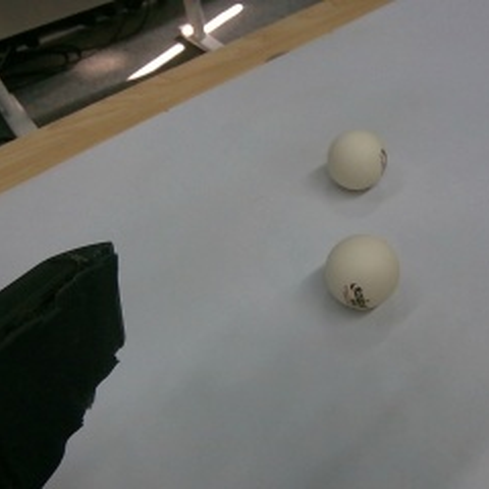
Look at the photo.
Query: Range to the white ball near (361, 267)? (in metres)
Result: 0.225
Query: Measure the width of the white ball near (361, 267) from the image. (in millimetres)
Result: 38
